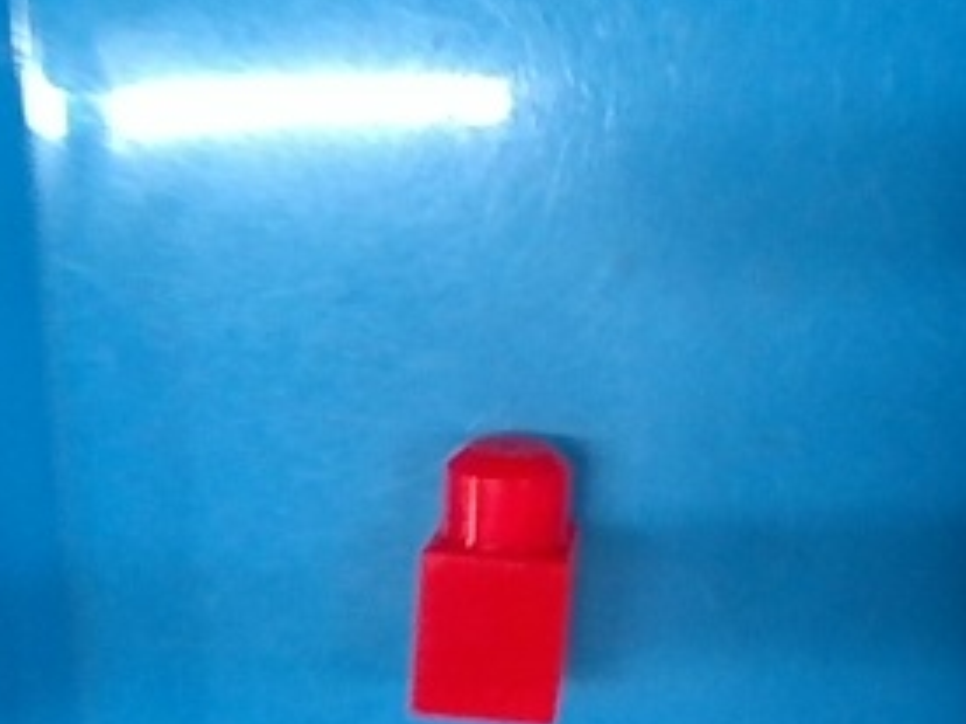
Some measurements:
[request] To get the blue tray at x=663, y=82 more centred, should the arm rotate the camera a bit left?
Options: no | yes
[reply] no
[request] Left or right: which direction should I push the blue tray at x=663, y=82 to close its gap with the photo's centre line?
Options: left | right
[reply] left
